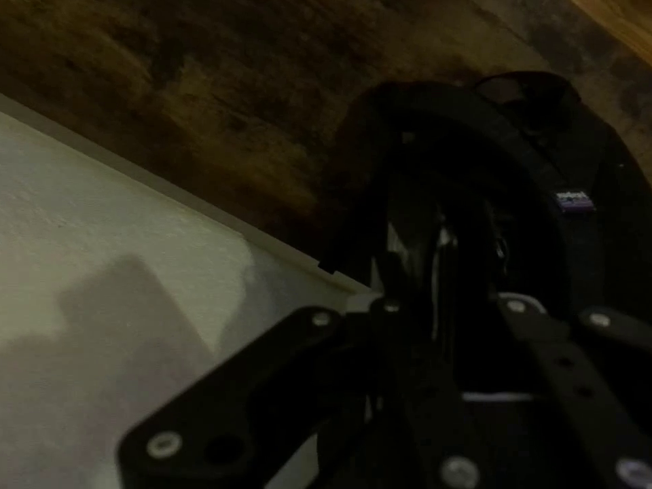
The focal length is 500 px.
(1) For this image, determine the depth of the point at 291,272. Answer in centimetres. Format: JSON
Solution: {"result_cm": 55.2}
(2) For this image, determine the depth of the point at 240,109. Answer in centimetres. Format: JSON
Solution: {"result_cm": 49.1}
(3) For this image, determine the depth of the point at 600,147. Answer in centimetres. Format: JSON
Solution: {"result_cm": 41.1}
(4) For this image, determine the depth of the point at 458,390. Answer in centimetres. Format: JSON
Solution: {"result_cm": 8.9}
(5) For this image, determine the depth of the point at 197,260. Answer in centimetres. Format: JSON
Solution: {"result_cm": 46.5}
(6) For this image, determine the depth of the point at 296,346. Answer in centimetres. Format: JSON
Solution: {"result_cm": 10.9}
